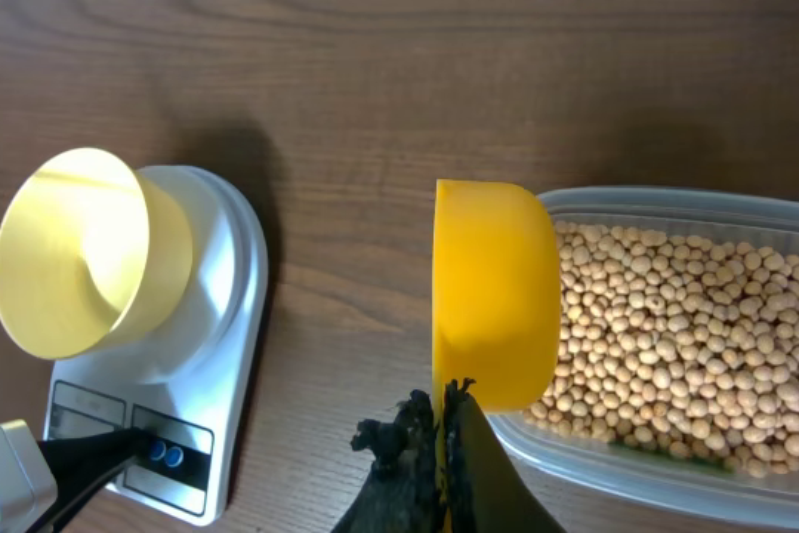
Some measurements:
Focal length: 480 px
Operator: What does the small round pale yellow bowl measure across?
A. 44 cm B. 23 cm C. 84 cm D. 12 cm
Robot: D
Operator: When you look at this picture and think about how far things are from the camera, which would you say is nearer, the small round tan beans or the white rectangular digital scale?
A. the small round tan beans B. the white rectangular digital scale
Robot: A
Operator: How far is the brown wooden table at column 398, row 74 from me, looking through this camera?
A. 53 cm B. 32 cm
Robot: B
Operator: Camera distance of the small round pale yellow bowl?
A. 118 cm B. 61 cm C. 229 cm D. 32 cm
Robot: D
